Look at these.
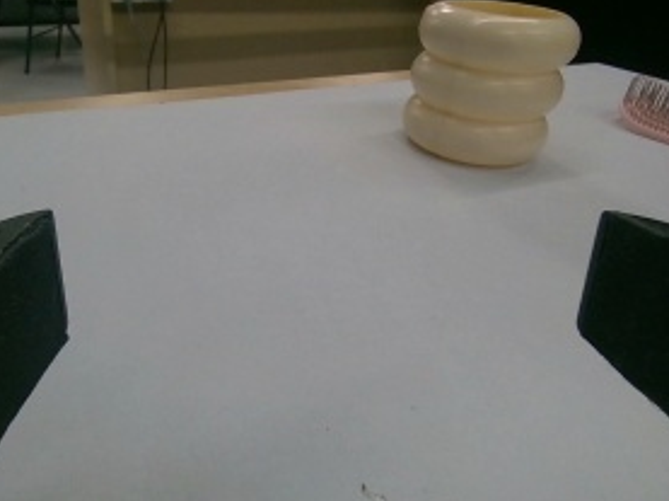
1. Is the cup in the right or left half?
Right
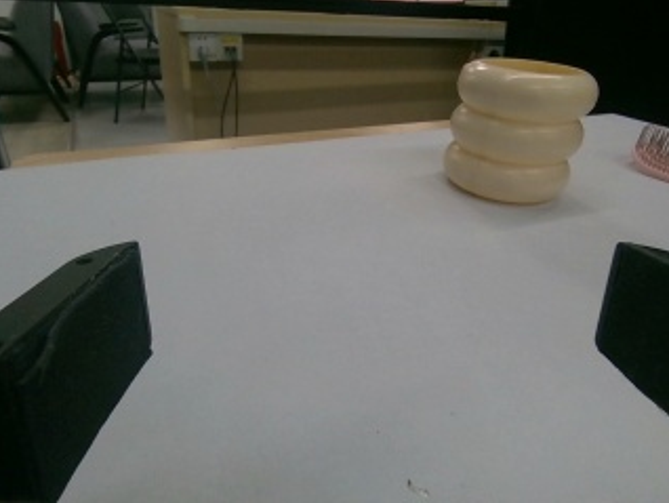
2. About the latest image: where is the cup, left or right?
Right
